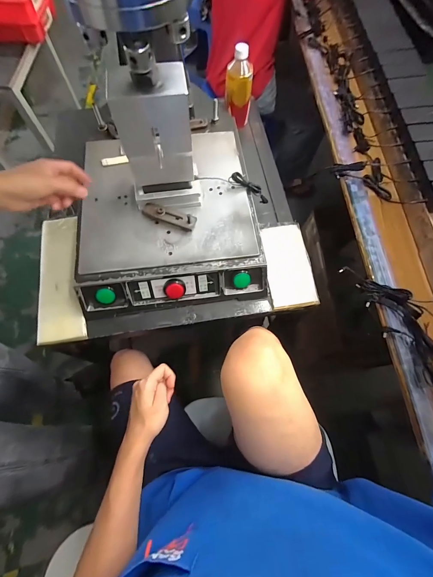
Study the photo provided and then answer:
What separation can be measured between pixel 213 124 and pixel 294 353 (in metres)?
0.825

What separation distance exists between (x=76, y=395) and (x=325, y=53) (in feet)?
4.697

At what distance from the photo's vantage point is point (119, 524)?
14.48 inches

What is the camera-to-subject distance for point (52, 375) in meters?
1.186

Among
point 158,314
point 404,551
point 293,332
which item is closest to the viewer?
point 404,551

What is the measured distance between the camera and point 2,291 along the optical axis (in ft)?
4.198

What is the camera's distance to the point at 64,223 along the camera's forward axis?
0.642 meters

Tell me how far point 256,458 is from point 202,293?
12.27 inches

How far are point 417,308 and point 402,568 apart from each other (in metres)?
0.398

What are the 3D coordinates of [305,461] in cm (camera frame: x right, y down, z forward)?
(12.2, 23.8, 37.4)

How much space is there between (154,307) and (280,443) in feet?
1.133

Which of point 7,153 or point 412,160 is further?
point 7,153

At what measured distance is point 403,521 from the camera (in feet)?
0.936

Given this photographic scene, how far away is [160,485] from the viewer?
0.466 m

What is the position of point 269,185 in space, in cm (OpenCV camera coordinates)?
(13.9, -26.9, 71.4)

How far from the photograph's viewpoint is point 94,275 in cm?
52.3

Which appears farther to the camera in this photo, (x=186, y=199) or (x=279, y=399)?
(x=186, y=199)

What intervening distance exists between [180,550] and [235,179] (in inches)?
23.31

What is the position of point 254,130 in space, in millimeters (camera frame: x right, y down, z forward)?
(109, -454, 784)

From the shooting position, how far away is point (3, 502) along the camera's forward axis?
56.3 cm

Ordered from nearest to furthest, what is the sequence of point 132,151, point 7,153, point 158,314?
point 132,151 < point 158,314 < point 7,153

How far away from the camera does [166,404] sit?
1.467ft

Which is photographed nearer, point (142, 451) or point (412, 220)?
point (142, 451)
